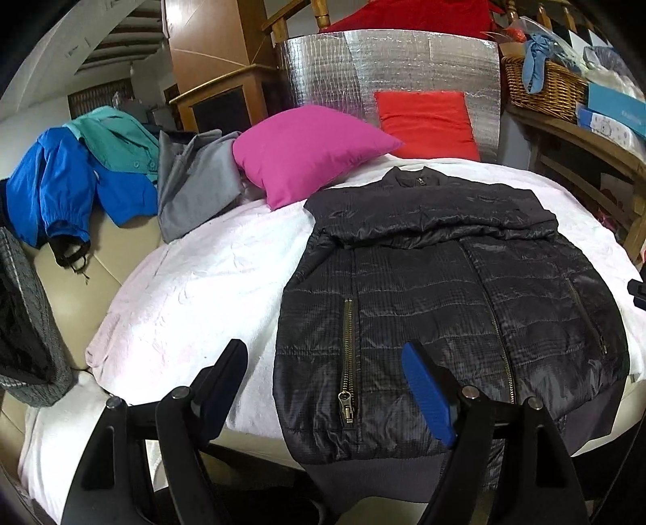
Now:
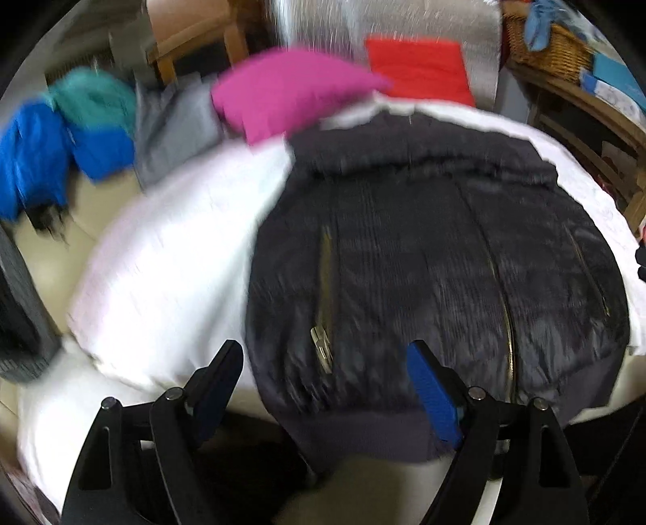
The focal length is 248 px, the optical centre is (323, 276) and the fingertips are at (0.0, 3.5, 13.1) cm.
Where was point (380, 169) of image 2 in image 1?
[395, 236]
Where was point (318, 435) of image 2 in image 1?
[340, 479]
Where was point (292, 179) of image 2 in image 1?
[313, 243]
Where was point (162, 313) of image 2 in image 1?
[189, 365]
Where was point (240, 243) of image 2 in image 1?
[266, 306]
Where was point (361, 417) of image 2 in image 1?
[378, 463]
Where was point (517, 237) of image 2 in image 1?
[519, 295]
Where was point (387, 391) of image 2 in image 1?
[402, 439]
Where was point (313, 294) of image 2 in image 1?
[337, 356]
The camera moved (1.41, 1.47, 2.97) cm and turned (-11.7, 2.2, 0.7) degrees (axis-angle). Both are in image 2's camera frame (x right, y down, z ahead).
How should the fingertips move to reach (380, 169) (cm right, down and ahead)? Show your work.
Match in image 1: (395, 236)
Lens distortion: too large to triangulate
Depth by eye: about 30.3 cm
Right of the camera: about 7.7 cm
Down from the camera: about -14.4 cm
Offset = (right, down, depth) - fingertips = (7.7, -14.4, 30.3) - (0.0, 3.5, 13.1) = (7.7, -17.9, 17.2) cm
Between the fingers? no
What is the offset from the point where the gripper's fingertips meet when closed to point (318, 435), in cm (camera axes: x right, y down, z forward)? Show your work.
Match in image 1: (340, 479)
Lens distortion: too large to triangulate
Depth by eye: about 18.2 cm
Right of the camera: about -0.4 cm
Down from the camera: about 13.6 cm
Offset = (right, down, depth) - fingertips = (-0.4, 13.6, 18.2) - (0.0, 3.5, 13.1) = (-0.4, 10.1, 5.1) cm
Between the fingers? no
